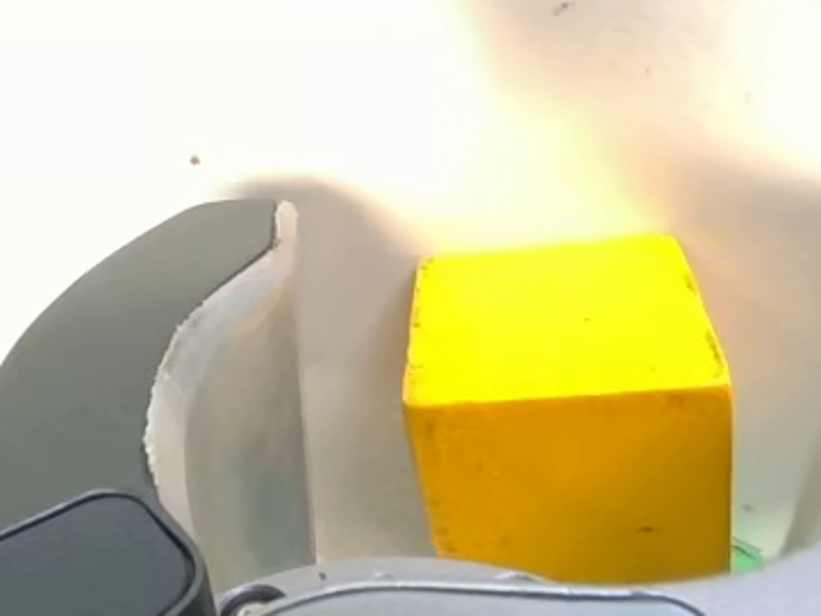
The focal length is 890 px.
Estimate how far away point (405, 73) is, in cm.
13.3
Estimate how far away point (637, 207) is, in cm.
13.6
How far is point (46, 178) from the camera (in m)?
0.155
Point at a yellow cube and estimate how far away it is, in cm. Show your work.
Location: (571, 403)
Edges: (411, 431), (730, 399)
Apparent size = √((730 − 411)² + (431 − 399)²) = 321 px
Actual size ≈ 3.9 cm
Distance = focal length × actual size ÷ apparent size = 890 × 3.9 ÷ 321 = 10.8 cm
